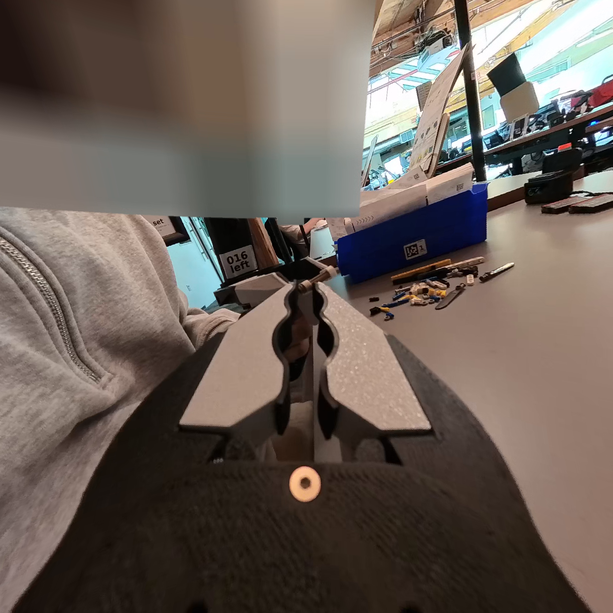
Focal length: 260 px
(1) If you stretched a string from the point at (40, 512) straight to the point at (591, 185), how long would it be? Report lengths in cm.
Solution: roughly 95.0 centimeters
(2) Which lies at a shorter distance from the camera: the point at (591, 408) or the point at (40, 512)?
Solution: It looks like the point at (40, 512) is nearer.
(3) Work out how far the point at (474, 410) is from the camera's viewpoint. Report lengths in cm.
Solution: 18.7 centimeters, roughly.
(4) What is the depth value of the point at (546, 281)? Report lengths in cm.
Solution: I'd say 29.9 centimeters.
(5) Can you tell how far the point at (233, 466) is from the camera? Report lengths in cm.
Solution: The camera is 5.2 centimeters from the point at (233, 466).
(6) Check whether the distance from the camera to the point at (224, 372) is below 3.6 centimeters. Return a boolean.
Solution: False
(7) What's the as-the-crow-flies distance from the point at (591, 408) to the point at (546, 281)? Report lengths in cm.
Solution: My estimate is 19.6 centimeters.
